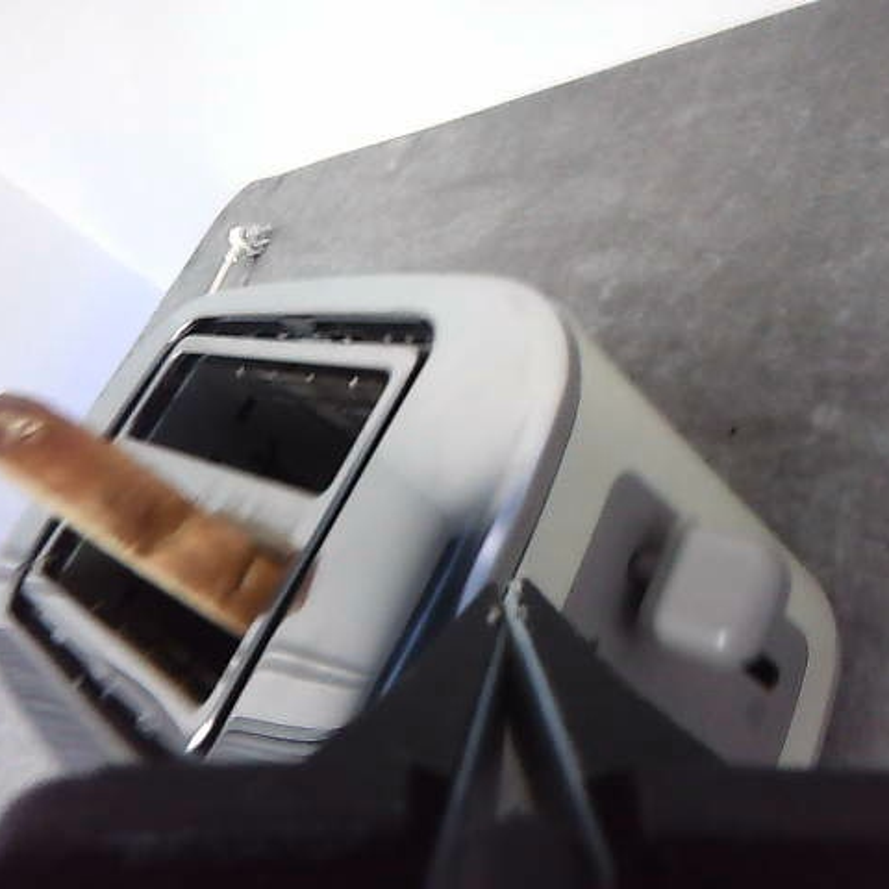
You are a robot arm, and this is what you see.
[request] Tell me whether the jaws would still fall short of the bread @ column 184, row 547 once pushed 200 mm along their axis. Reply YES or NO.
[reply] NO
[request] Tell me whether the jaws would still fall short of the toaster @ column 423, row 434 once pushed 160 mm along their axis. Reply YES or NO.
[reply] NO
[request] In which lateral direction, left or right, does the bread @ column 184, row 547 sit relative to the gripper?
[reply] From what I can see, left.
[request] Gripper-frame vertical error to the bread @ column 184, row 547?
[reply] Move the gripper 25 mm down.
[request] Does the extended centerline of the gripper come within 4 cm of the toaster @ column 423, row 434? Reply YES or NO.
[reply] YES
